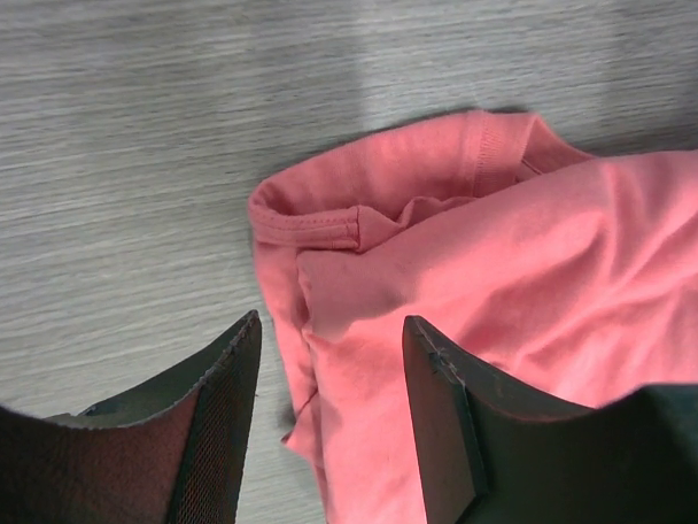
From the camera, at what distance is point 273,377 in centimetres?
21.7

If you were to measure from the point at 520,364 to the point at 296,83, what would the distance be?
0.477ft

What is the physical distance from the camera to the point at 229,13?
15.1 cm

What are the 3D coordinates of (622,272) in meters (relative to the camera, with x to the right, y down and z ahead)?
(0.108, 0.004, 0.177)

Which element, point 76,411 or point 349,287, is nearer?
point 349,287

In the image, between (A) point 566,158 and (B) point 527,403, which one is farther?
(A) point 566,158

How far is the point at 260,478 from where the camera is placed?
0.798 feet

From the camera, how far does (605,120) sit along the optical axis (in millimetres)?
194

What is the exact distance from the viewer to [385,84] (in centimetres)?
17.1

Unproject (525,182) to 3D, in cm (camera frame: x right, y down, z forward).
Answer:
(6.9, -3.1, 17.6)

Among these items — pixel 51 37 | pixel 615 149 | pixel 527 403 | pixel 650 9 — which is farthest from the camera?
pixel 615 149

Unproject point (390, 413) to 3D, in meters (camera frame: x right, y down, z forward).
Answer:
(0.018, 0.064, 0.191)

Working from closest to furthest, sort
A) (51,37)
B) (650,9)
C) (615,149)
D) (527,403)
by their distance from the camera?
(527,403) → (51,37) → (650,9) → (615,149)

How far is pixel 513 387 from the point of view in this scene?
84mm

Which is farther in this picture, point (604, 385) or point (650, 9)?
point (604, 385)

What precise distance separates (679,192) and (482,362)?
13.5cm

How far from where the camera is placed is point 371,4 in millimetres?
158

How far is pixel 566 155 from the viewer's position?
0.632 ft

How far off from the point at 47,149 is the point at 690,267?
25.8 cm

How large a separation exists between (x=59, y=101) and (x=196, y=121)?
4.5cm

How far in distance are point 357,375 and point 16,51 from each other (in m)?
0.16

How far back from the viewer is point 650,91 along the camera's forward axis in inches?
7.59

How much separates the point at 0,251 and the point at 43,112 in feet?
0.19
